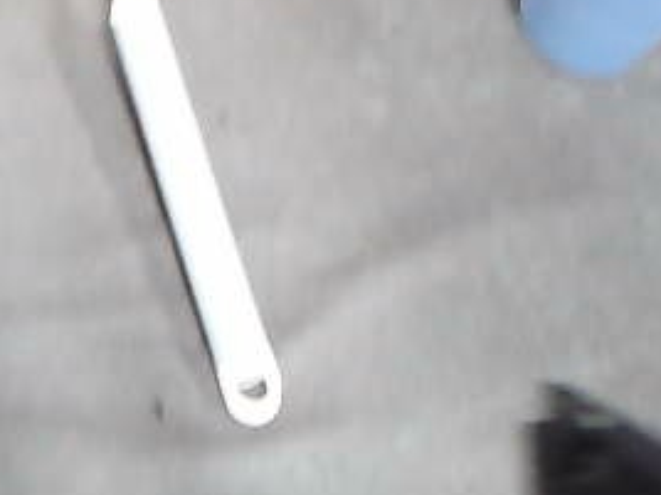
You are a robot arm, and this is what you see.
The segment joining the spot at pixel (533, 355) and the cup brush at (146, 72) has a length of 0.174 m.
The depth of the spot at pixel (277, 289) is 0.397 m.
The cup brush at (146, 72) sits 0.407 m from the camera.
